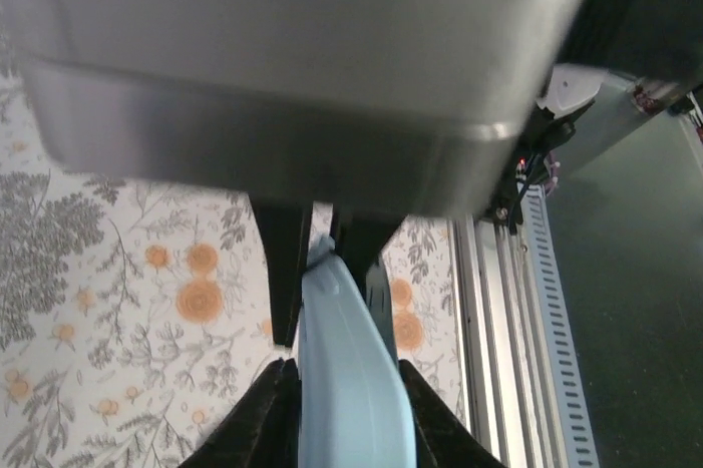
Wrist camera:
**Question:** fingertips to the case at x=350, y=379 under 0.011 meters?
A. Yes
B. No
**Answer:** B

